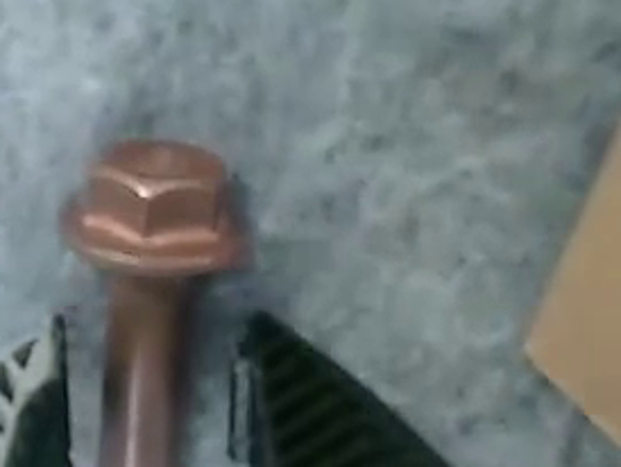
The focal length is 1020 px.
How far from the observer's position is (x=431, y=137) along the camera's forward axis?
0.119 metres

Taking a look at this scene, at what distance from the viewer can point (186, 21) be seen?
111 millimetres

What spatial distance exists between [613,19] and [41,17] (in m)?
0.065

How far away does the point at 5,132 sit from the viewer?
0.109 meters

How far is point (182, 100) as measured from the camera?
4.46 inches

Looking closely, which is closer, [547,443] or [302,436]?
[302,436]

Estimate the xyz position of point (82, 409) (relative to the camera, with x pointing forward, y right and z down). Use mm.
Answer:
(121, -27, 21)

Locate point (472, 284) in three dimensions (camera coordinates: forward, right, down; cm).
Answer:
(12.4, 1.9, 0.6)

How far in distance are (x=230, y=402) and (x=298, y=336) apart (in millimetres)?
11

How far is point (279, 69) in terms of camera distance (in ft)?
0.374

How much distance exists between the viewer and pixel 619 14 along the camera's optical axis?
0.123m

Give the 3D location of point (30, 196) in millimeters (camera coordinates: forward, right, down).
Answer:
(112, -31, -4)

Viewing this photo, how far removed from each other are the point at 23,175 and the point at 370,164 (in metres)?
0.039

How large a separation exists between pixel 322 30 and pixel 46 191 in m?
0.035

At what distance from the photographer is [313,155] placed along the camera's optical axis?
117 mm

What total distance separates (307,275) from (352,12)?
1.19 inches

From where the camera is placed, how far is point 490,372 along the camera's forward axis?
128mm

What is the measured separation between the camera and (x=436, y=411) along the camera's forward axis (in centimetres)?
12.8

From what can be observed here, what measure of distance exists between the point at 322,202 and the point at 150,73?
25 mm
